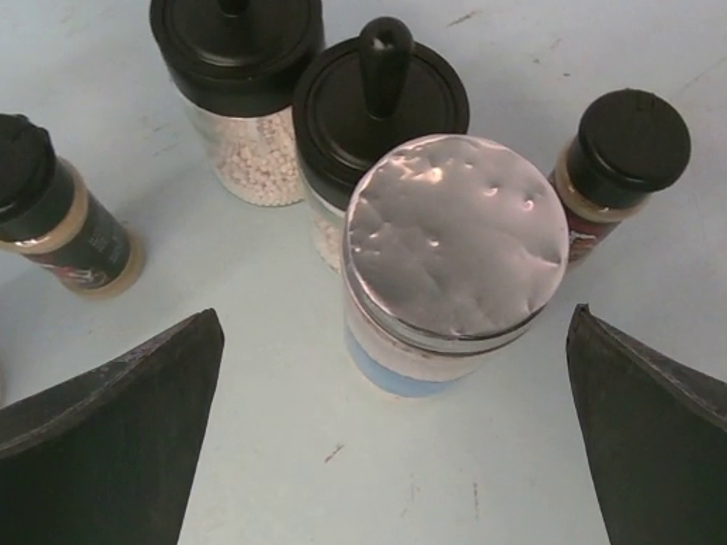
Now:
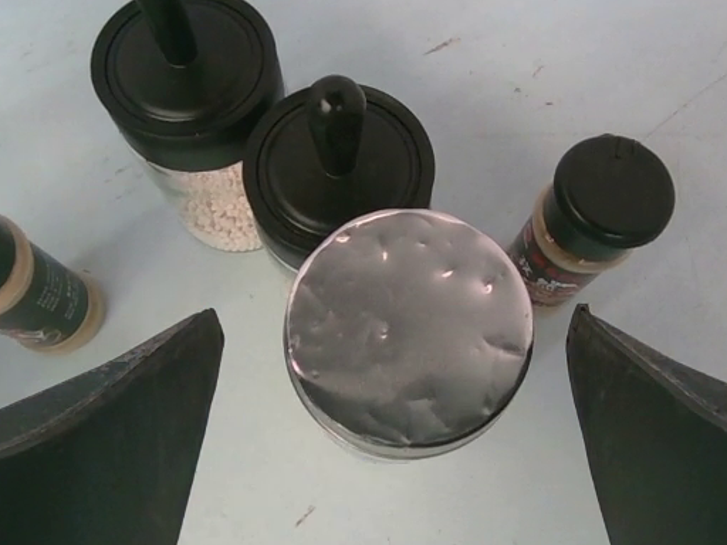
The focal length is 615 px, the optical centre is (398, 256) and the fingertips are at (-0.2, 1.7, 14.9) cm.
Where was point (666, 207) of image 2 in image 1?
[683, 156]
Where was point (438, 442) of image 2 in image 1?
[483, 336]
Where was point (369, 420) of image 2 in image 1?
[422, 314]
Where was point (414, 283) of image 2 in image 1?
[462, 198]
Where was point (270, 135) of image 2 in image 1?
[317, 80]
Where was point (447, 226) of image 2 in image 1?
[491, 150]
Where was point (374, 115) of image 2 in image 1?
[414, 64]
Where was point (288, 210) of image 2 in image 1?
[334, 148]
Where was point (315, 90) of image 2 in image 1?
[367, 31]
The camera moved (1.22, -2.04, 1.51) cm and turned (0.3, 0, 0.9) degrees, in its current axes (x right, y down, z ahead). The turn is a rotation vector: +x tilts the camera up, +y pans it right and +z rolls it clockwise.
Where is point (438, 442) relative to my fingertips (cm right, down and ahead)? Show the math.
In image 1: (483, 336)
Lens distortion: small
Without the rotation = (483, 336) rotated by (-0.3, 0, -0.9) degrees = (484, 338)
Disparity in y = 338 − 442 = -104 px
Pixels from centre = 338 − 256 = 82 px
Depth = (focal length × move down − pixels from centre × move ahead) / disparity = (615 × (-2.04) − 82 × 1.51) / (-104) = (-1254.6 − 123.82) / (-104) = -1378.42 / (-104) = 13.3 cm
Right of the camera = (x − centre x) × depth / focal length = (438 − 398) × 13.3 / 615 = 0.9 cm
Down from the camera = (y − centre y) × depth / focal length = (442 − 256) × 13.3 / 615 = 4.0 cm
Offset = (right, down, depth) − fingertips = (0.9, 4.0, 13.3) − (-0.2, 1.7, 14.9) = (1.1, 2.3, -1.6) cm
Between the fingers? maybe
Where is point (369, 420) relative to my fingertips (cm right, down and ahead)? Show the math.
In image 1: (422, 314)
Lens distortion: small
Without the rotation = (422, 314) rotated by (-0.3, 0, -0.9) degrees = (423, 317)
Disparity in y = 317 − 420 = -103 px
Pixels from centre = 317 − 256 = 61 px
Depth = (focal length × move down − pixels from centre × move ahead) / disparity = (615 × (-2.04) − 61 × 1.51) / (-103) = (-1254.6 − 92.11) / (-103) = -1346.71 / (-103) = 13.1 cm
Right of the camera = (x − centre x) × depth / focal length = (369 − 398) × 13.1 / 615 = -0.6 cm
Down from the camera = (y − centre y) × depth / focal length = (420 − 256) × 13.1 / 615 = 3.5 cm
Offset = (right, down, depth) − fingertips = (-0.6, 3.5, 13.1) − (-0.2, 1.7, 14.9) = (-0.4, 1.8, -1.8) cm
Between the fingers? maybe
